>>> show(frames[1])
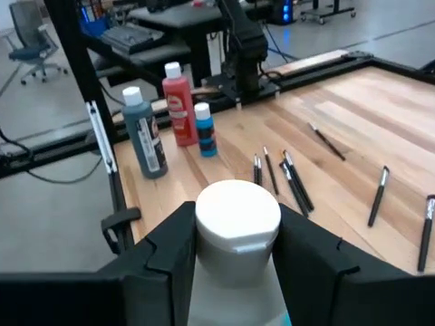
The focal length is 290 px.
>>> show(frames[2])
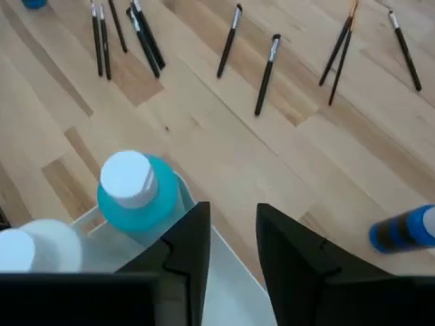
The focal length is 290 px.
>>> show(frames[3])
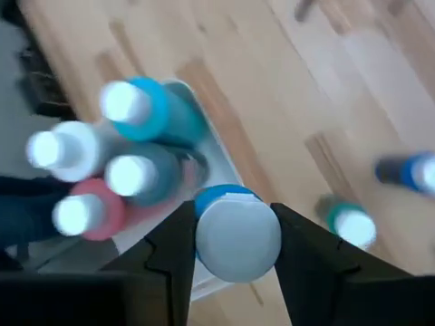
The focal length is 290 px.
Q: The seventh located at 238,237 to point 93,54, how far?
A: 37.4 cm
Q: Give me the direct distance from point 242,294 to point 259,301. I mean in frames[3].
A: 2.1 cm
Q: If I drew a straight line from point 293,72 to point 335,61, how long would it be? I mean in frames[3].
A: 4.6 cm
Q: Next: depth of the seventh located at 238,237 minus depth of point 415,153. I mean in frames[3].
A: -22.5 cm
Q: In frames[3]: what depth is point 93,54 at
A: 37.8 cm
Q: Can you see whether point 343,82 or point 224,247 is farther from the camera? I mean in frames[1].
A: point 343,82
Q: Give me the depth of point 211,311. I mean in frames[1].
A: 9.8 cm
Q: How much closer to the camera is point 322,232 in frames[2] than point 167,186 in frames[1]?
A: 19.9 cm
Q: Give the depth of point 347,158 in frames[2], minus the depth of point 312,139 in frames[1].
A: -22.7 cm
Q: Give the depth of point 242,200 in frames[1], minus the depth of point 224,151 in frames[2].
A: -24.5 cm
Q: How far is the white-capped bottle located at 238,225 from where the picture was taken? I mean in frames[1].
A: 8.9 cm
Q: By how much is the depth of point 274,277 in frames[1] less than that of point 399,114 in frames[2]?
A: 27.1 cm
